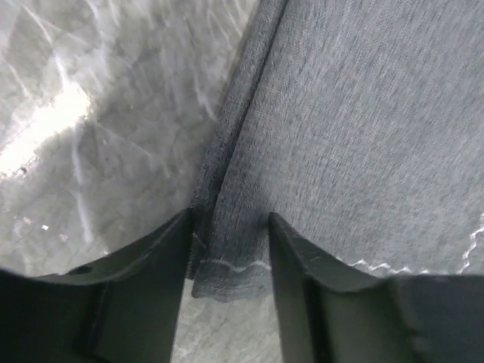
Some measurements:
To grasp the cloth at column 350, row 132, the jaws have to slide right.
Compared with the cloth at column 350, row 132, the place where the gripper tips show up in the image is lower.
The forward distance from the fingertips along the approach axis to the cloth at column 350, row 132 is 5 cm.
